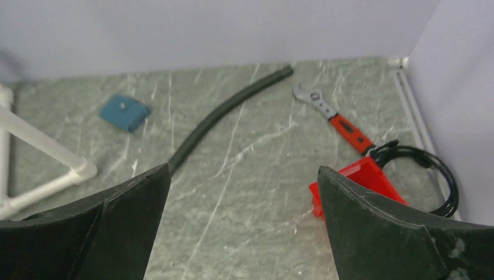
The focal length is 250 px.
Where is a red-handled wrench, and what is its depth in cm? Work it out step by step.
Pixel: (311, 96)
Edges: (297, 84), (372, 149)
Size in pixels = sqrt((372 - 297)^2 + (149 - 84)^2) = 99 px
True size: about 22.8 cm
Depth = focal length * true size / size in pixels = 250 * 22.8 / 99 = 57.6 cm
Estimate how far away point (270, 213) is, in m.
0.476
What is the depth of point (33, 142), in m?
0.418
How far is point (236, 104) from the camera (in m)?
0.603
